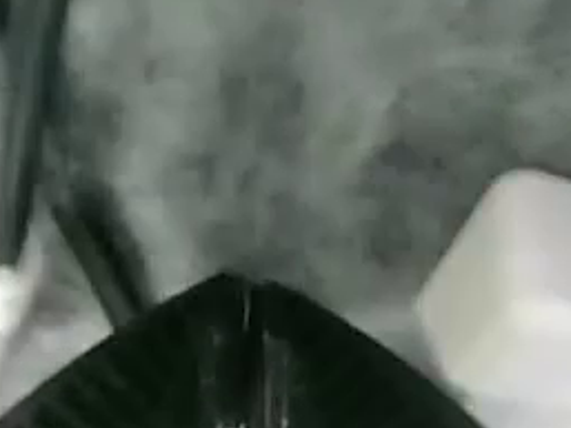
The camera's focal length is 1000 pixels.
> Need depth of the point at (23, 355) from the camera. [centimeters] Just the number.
13.2
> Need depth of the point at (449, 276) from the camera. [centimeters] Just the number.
10.8
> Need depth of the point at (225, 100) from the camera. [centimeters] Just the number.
9.8
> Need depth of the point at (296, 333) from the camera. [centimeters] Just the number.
11.3
